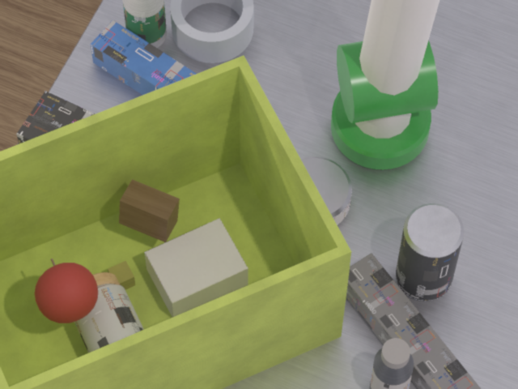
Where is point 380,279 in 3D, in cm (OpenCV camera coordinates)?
(13.6, 9.5, 195.4)

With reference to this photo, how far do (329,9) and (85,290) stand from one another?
0.534 metres

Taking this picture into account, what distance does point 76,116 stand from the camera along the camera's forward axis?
6.694ft

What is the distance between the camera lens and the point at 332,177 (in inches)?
79.51

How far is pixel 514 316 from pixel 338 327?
0.677ft

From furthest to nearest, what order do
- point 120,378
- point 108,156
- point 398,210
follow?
point 398,210 → point 108,156 → point 120,378

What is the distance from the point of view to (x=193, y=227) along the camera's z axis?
2.024 meters

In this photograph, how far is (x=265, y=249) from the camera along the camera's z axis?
2.012 metres

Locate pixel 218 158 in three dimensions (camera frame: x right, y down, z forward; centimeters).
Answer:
(-4.7, -4.2, 203.0)

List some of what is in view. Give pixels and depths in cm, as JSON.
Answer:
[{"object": "bottle", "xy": [392, 365], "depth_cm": 183.8}]

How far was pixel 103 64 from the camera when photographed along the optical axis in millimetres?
2115

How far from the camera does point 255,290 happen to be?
174.9cm

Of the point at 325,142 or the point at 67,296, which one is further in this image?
the point at 325,142

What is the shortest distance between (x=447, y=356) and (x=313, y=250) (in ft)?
0.629

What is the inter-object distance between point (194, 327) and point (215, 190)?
0.326 meters

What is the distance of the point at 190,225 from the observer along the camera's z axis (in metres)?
2.025

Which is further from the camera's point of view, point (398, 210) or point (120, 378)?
point (398, 210)

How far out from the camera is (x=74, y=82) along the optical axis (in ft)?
6.951
